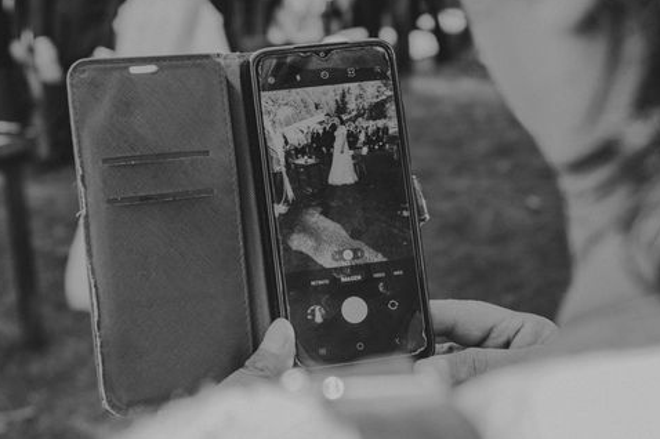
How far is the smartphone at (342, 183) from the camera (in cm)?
89.3
